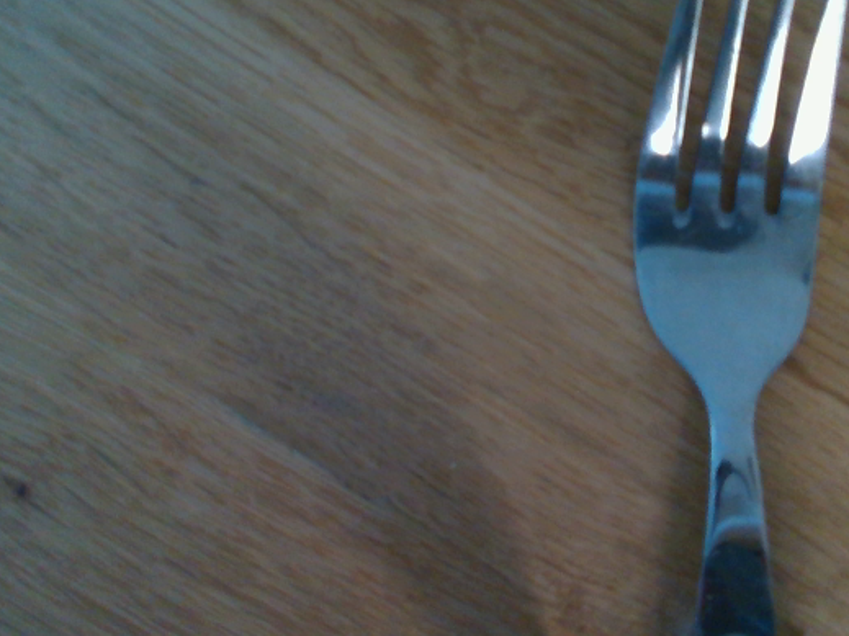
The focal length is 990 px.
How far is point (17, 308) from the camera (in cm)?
14.8
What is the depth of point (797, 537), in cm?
14.7
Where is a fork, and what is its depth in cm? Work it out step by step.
Pixel: (735, 260)
Endpoints: (637, 267), (810, 287)
Span in the image = sqrt((810 - 637)^2 + (287 - 267)^2) = 174 px
Real span ≈ 2.5 cm
Distance = focal length * real span / span in the image = 990 * 2.5 / 174 = 14.2 cm
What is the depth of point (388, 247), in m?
0.15
